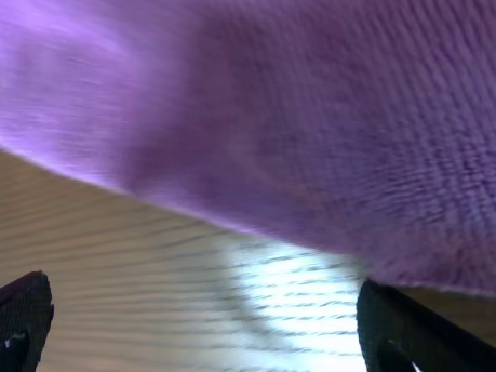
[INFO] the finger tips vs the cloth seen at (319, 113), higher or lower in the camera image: lower
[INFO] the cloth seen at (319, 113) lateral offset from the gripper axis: right by 33 millimeters
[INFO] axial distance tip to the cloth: 24 millimeters
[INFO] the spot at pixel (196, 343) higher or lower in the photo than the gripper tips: lower
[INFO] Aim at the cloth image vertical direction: up
